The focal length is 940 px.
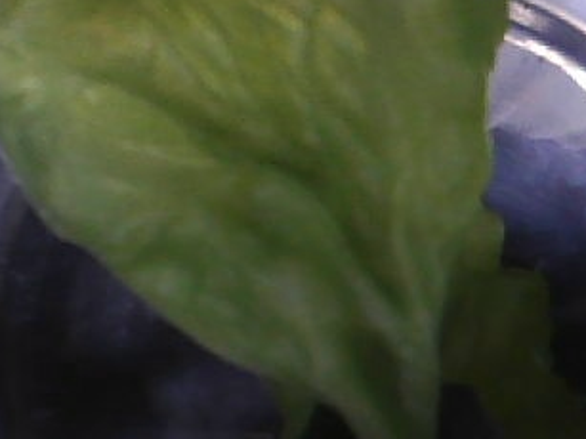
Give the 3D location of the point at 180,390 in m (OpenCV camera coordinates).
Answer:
(-0.016, 0.025, 0.140)

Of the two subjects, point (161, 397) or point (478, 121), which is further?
point (161, 397)

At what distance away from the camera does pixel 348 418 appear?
0.103 m

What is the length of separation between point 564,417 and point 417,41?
5.7 cm

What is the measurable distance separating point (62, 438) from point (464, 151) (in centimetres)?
7.7

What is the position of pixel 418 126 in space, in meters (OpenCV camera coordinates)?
(0.014, -0.010, 0.101)

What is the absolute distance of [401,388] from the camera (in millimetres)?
101

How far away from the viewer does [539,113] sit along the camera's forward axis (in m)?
0.135

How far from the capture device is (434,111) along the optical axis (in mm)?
101

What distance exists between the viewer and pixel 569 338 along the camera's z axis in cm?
13.6

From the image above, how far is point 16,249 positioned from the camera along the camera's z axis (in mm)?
143

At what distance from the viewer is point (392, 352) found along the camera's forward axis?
0.100 meters

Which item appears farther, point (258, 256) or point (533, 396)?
point (533, 396)

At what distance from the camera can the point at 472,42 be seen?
0.333 feet

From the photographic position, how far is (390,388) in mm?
101

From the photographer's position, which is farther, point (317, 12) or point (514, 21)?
point (514, 21)

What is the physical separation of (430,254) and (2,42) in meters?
0.052

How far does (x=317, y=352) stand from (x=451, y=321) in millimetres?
25

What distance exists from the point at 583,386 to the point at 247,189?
0.064m

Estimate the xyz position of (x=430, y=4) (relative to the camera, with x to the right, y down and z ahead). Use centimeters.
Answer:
(1.5, -2.3, 10.0)
